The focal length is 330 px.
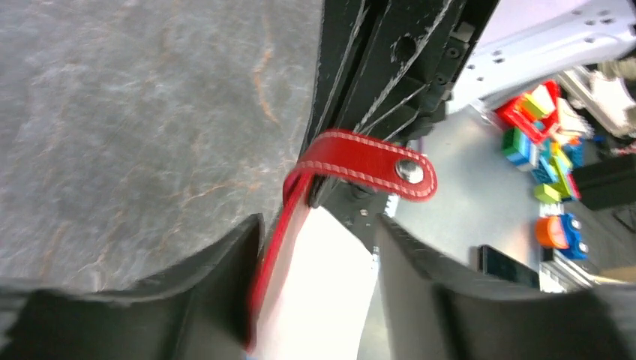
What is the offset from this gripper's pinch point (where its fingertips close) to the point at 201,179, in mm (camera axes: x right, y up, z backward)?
(-134, 20, -214)

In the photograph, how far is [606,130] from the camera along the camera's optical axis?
1.145 metres

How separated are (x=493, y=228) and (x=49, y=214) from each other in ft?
2.146

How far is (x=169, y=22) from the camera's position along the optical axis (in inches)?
15.85

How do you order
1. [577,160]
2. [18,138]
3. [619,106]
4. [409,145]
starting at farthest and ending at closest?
[619,106] → [577,160] → [409,145] → [18,138]

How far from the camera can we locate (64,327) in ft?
0.128

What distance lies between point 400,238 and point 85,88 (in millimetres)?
368

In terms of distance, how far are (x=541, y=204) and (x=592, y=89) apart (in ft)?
2.238

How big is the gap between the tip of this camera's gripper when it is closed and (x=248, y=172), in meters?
0.263

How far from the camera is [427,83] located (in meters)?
0.156

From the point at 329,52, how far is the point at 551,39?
0.343m

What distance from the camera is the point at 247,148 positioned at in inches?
15.93

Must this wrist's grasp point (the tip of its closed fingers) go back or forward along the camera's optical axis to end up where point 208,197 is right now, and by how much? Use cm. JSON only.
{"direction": "forward", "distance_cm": 21.2}

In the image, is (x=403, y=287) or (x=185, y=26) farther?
(x=185, y=26)

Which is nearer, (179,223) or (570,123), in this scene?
(179,223)

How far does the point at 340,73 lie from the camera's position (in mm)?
130

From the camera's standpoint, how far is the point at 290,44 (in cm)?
49.5

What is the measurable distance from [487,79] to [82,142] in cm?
43.3

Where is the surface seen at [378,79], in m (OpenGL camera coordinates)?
(0.021, 0.040, -0.125)

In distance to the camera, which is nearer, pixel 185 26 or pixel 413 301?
pixel 413 301

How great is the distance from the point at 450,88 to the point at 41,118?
360 mm

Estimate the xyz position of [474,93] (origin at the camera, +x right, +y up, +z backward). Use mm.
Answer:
(176, 103, -376)

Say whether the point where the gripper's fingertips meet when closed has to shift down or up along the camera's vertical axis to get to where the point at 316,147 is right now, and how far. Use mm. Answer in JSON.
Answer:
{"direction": "up", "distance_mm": 31}

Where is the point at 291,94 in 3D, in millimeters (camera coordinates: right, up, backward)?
(-46, 125, -466)

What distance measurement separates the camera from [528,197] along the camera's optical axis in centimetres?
70.9

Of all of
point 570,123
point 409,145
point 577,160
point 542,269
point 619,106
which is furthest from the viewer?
point 619,106

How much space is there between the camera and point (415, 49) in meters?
0.118
